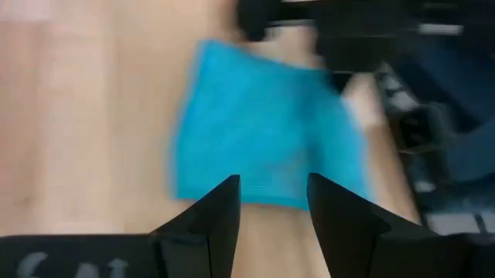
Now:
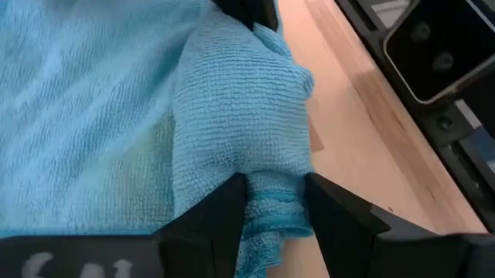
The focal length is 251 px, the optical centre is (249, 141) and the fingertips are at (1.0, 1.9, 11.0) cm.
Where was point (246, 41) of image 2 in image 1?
[341, 114]
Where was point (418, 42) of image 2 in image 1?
[409, 124]
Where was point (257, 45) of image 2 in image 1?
[345, 117]
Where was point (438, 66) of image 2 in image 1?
[413, 137]
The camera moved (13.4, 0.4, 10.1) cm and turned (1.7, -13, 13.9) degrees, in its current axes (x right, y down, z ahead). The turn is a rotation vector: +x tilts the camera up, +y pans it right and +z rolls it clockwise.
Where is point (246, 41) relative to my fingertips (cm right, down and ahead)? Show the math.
Match in image 1: (341, 114)
Lens distortion: small
Corrected for the turn = (341, 114) rotated by (-1.7, 13, -13.9) degrees = (402, 88)
Parallax in x = 402 − 246 = 156 px
Pixels from centre = 402 − 249 = 153 px
Depth = (focal length × move right − pixels from centre × move ahead) / parallax = (251 × 13.4 − 153 × 10.1) / 156 = (3363.4 − 1545.3) / 156 = 1818.1 / 156 = 11.7 cm
Right of the camera = (x − centre x) × depth / focal length = (246 − 249) × 11.7 / 251 = -0.1 cm
Down from the camera = (y − centre y) × depth / focal length = (41 − 141) × 11.7 / 251 = -4.7 cm
From the fingertips = (right, down, depth) − fingertips = (-0.1, -4.7, 11.7) − (1.0, 1.9, 11.0) = (-1.1, -6.6, 0.7) cm
Is that point where the fingertips would close? no
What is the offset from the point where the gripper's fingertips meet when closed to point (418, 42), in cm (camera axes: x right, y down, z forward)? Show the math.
Match in image 1: (409, 124)
Lens distortion: small
Corrected for the turn = (409, 124) rotated by (-1.7, 13, -13.9) degrees = (492, 76)
Parallax in x = 492 − 418 = 74 px
Pixels from centre = 492 − 249 = 243 px
Depth = (focal length × move right − pixels from centre × move ahead) / parallax = (251 × 13.4 − 243 × 10.1) / 74 = (3363.4 − 2454.3) / 74 = 909.1 / 74 = 12.3 cm
Right of the camera ≈ 8.4 cm
Down from the camera ≈ -5.0 cm
From the fingertips = (right, down, depth) − fingertips = (8.4, -5.0, 12.3) − (1.0, 1.9, 11.0) = (7.4, -6.9, 1.3) cm
Is that point where the fingertips would close? no
